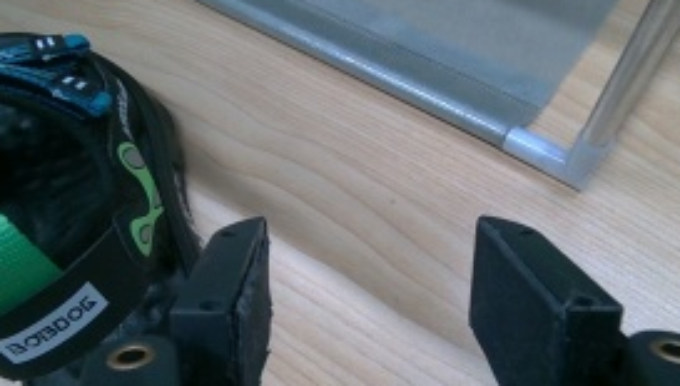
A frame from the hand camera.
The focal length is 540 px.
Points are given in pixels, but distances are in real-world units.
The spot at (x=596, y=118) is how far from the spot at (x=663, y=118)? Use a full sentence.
A string stretched from the spot at (x=663, y=118) to the spot at (x=596, y=118) would measure 6.7 centimeters.
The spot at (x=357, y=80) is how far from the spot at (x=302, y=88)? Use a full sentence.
A string stretched from the spot at (x=302, y=88) to the spot at (x=357, y=80) would measure 2.6 centimeters.
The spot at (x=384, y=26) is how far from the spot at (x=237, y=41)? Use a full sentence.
A string stretched from the spot at (x=237, y=41) to the spot at (x=384, y=26) would measure 7.4 centimeters.
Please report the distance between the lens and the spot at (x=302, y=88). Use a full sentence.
The camera is separated from the spot at (x=302, y=88) by 25.5 centimeters.
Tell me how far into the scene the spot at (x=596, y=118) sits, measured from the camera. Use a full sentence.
The z-distance from the camera to the spot at (x=596, y=118) is 18.7 centimeters.
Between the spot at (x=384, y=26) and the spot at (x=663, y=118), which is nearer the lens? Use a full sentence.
Weighing the spot at (x=663, y=118) against the spot at (x=384, y=26) for camera distance, the nearer is the spot at (x=663, y=118).
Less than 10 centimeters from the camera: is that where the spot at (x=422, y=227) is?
no
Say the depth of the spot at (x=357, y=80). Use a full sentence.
The spot at (x=357, y=80) has a depth from the camera of 25.5 centimeters.
